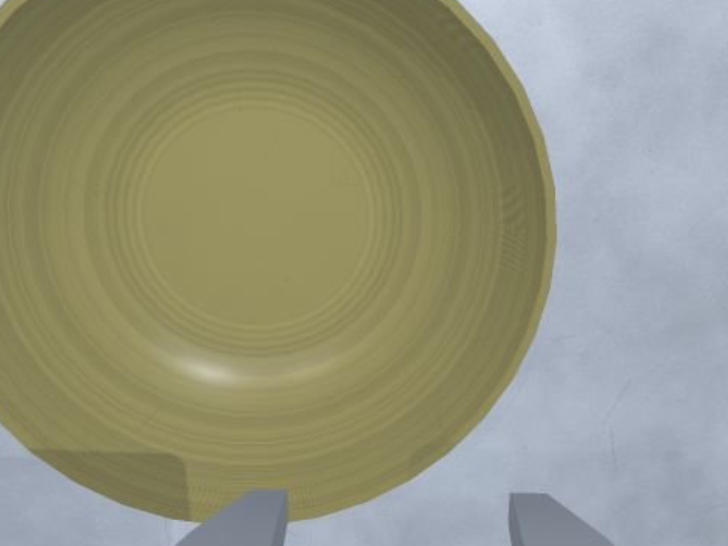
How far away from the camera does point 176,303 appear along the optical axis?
0.899ft

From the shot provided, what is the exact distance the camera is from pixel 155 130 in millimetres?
257

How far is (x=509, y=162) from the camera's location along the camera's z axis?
9.49 inches

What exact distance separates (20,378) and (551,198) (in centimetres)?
16.8

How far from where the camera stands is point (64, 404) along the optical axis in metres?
0.25

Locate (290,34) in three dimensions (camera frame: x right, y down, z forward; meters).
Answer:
(-0.022, -0.073, 0.245)

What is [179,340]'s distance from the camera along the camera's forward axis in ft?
0.91

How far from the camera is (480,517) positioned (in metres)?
0.32

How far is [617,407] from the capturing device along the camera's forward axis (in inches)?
12.16

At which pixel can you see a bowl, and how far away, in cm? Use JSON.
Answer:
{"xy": [235, 216], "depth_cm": 26.8}

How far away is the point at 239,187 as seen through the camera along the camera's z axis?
266 millimetres

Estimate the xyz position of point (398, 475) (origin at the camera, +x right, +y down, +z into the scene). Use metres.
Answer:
(0.011, 0.065, 0.254)
